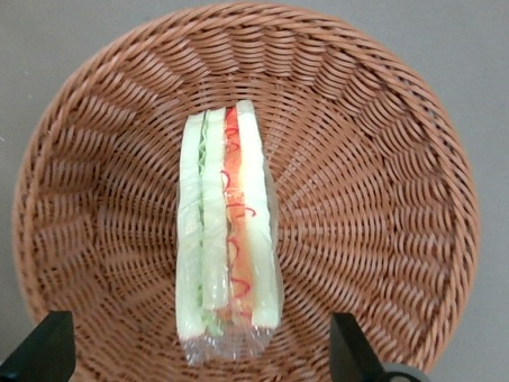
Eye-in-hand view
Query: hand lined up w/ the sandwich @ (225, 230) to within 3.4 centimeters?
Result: Yes
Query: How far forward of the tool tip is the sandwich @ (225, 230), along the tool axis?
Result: 2.3 inches
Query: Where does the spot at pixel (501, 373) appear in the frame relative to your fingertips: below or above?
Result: Below
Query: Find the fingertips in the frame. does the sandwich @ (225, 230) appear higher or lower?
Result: Higher
